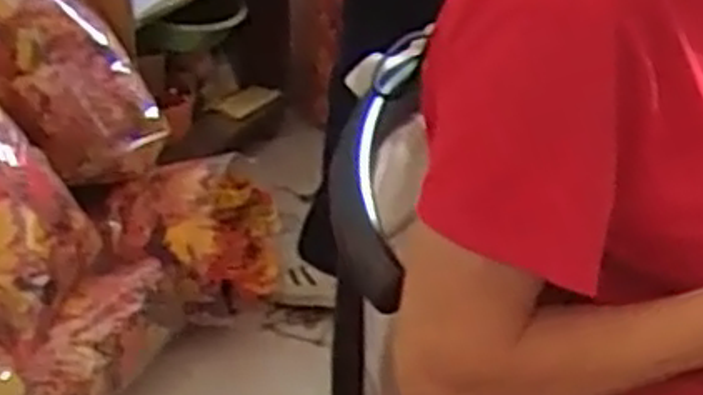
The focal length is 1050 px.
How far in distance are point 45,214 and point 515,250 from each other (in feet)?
3.630

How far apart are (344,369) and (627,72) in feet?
1.618

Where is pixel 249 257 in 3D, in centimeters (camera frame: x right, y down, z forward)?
(-18.0, 10.5, 184.5)

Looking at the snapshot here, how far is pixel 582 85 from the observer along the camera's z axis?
614 mm

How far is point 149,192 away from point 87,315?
0.318 m

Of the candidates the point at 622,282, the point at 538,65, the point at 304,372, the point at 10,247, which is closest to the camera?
the point at 538,65

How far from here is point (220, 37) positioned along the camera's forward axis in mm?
2355

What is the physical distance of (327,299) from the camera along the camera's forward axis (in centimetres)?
189.1

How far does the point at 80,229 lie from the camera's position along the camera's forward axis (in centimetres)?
168.7

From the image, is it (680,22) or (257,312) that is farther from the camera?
(257,312)

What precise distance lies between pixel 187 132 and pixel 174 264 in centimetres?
60.0

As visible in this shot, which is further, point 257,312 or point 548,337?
point 257,312

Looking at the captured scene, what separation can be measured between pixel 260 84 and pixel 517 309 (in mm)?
1894

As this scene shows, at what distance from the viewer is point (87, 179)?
1.828m

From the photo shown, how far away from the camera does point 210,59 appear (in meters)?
2.425

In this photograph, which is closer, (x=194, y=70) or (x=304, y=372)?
(x=304, y=372)

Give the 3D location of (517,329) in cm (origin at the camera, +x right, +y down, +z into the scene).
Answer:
(10.7, 8.5, 68.4)

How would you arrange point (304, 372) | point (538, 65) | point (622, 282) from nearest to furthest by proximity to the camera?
point (538, 65), point (622, 282), point (304, 372)

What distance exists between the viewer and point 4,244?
1.536 m

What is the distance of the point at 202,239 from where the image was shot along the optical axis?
1.749 meters

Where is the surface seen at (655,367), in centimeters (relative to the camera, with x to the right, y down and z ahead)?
(20.2, 11.3, 70.6)

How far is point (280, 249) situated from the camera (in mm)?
1872

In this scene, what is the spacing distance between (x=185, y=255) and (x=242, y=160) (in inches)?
8.94
